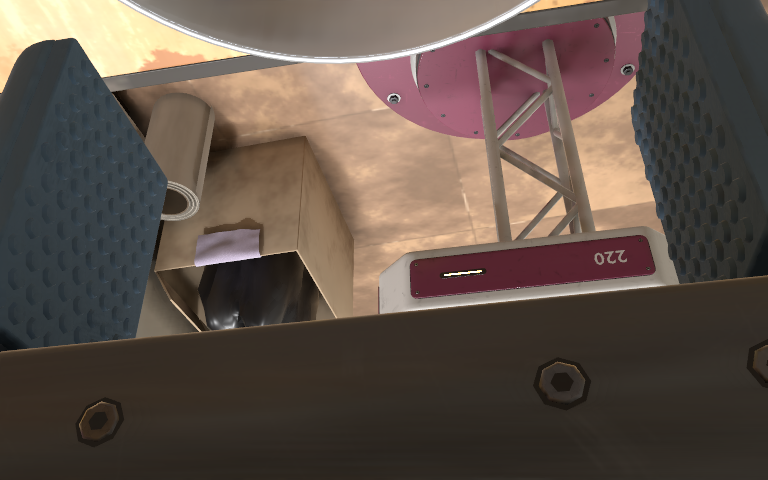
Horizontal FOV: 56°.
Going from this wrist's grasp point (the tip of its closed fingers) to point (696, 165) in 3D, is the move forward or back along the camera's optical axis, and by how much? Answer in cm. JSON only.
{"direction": "back", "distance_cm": 3.0}

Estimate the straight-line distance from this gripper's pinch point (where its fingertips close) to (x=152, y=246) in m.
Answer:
0.053

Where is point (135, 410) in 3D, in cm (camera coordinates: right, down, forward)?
(-2.4, 1.6, 6.9)

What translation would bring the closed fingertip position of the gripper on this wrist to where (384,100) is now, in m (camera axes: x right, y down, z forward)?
(0.003, -0.244, 1.280)

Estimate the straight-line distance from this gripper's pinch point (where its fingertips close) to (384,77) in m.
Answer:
1.263

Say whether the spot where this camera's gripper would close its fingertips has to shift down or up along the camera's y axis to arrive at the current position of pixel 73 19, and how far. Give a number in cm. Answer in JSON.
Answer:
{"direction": "up", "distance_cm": 6.2}

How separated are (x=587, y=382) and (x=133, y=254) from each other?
9.3cm

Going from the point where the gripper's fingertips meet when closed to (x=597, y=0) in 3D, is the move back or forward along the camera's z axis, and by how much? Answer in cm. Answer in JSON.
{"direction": "forward", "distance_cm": 16.2}

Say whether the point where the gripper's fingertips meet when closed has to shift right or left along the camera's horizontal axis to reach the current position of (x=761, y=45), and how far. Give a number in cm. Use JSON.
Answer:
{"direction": "right", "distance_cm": 4.9}

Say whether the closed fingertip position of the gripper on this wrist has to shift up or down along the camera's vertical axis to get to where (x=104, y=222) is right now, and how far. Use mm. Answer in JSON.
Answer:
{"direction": "down", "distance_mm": 25}

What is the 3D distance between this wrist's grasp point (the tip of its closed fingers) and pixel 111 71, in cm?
22.7

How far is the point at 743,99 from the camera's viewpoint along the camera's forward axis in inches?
3.41

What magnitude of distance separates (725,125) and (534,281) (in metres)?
0.698

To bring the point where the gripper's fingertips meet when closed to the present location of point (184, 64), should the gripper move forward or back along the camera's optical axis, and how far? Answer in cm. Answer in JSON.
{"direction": "forward", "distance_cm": 18.7}

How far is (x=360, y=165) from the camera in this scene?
1631mm

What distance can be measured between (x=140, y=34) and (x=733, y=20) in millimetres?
261

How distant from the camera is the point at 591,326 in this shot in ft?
0.215

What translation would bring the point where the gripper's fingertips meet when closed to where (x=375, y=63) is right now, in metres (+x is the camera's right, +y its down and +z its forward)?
(-0.014, -0.298, 1.204)

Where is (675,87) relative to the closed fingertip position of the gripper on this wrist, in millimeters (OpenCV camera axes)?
(44, 6, -24)

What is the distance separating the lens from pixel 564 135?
103.2cm
